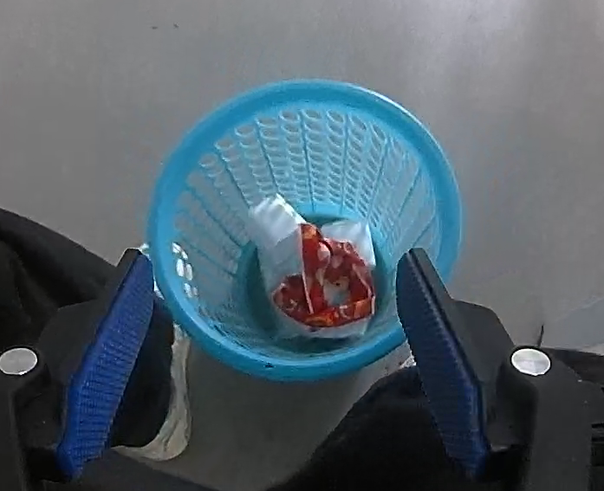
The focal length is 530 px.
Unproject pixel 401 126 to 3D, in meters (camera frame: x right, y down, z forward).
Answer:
(0.089, -0.104, 0.460)

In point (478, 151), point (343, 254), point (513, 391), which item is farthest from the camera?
point (478, 151)

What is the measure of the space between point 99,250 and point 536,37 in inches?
28.95

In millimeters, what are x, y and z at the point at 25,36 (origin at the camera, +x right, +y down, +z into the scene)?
(-507, -360, 818)

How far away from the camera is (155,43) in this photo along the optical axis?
0.79 metres

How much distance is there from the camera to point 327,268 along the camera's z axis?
60.8 cm

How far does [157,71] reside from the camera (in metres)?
0.77

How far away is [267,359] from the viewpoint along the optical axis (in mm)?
407

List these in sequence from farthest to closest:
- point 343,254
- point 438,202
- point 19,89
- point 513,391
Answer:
point 19,89
point 343,254
point 438,202
point 513,391

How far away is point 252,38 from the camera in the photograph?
30.64 inches

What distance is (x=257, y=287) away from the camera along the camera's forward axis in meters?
0.68

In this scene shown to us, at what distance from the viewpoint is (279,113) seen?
0.50 metres

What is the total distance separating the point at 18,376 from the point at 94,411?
15 millimetres

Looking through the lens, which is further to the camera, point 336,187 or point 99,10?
point 99,10

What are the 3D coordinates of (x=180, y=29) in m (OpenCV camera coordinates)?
(-0.198, -0.345, 0.794)

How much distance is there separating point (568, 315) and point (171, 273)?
41.0cm

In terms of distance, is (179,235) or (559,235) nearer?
(179,235)

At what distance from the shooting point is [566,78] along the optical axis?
2.351ft

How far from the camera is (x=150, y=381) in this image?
0.51 metres

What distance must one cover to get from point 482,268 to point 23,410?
0.64 metres

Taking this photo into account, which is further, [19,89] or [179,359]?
[19,89]

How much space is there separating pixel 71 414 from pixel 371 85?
724 mm

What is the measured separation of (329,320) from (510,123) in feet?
1.24
